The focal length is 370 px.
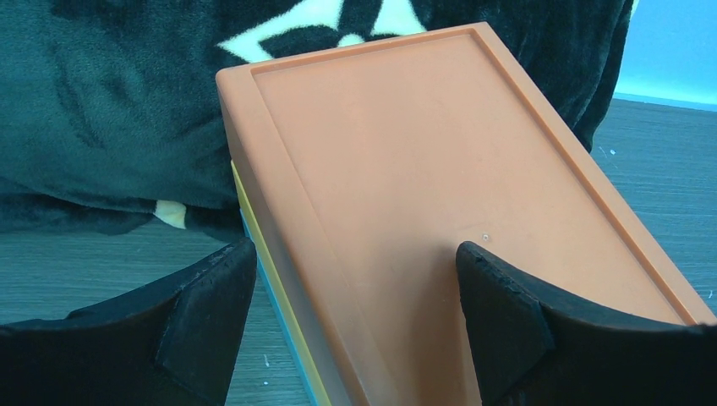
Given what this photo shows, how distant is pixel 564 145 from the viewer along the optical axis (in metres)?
0.182

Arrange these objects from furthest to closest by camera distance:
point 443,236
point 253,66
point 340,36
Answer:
point 340,36, point 253,66, point 443,236

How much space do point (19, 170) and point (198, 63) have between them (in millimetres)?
144

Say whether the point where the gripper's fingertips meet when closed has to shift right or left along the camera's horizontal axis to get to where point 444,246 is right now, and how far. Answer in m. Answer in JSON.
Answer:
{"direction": "right", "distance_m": 0.038}

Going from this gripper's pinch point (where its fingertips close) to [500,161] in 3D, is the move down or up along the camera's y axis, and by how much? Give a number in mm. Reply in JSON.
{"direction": "up", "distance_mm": 38}

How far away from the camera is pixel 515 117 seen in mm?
187

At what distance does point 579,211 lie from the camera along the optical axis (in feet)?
0.551

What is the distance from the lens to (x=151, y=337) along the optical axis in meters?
0.075

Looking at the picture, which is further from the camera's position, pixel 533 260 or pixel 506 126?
pixel 506 126

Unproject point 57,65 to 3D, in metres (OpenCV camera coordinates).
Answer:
(-0.175, -0.081, 0.210)

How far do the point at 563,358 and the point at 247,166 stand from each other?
135 millimetres

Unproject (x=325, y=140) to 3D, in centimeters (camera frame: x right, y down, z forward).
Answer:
(-1.5, -2.9, 16.2)

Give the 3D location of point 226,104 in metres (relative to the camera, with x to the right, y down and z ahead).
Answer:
(-0.060, -0.046, 0.165)

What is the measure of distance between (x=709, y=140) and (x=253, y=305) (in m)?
0.715

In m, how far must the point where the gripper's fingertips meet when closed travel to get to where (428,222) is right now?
0.034

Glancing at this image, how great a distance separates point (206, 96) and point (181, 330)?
0.616 ft

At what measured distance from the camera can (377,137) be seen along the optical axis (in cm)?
16.8

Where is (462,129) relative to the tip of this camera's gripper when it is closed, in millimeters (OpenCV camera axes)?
(53, -55, 28)

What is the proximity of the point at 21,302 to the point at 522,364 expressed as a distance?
1.220 ft

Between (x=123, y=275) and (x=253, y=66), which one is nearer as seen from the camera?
(x=253, y=66)

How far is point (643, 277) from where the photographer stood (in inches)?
6.26

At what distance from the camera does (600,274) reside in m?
0.155

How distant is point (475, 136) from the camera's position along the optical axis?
17.7cm

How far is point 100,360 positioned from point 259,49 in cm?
21.3

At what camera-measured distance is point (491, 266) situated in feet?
0.364

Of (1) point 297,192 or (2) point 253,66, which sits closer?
(1) point 297,192

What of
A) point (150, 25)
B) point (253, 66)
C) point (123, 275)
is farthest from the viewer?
point (123, 275)
